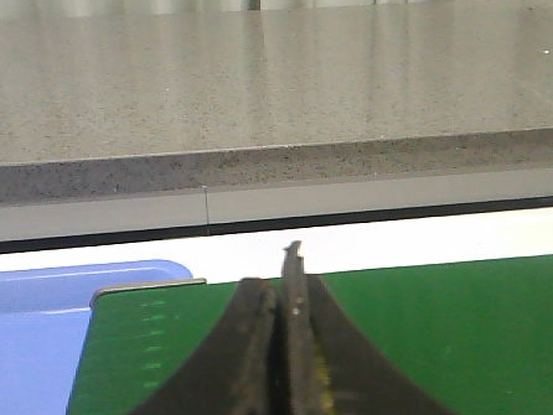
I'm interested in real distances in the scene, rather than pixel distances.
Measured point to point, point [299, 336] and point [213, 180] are 51.1 centimetres apart.
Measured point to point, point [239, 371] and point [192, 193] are 53.2 centimetres apart.
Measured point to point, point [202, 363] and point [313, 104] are 63.3 centimetres apart.
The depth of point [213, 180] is 59.8 centimetres.
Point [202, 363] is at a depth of 8.5 centimetres.
